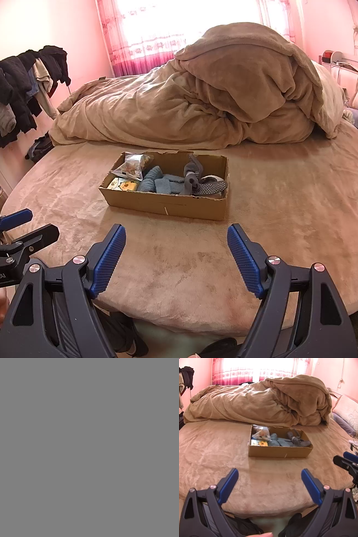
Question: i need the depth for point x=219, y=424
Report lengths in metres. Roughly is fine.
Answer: 0.47 metres

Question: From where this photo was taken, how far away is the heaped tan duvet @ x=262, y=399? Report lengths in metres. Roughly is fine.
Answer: 0.42 metres

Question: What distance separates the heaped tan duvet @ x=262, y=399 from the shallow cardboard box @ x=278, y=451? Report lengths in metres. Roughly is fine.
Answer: 0.32 metres

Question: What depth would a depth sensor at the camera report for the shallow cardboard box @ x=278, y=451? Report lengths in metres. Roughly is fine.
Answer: 0.30 metres

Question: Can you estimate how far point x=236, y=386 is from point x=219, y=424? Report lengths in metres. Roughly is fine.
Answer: 0.46 metres

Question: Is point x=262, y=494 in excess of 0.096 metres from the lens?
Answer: yes

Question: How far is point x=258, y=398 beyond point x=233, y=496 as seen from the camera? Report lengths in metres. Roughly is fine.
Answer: 0.21 metres

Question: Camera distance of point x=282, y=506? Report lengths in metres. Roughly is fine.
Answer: 0.22 metres

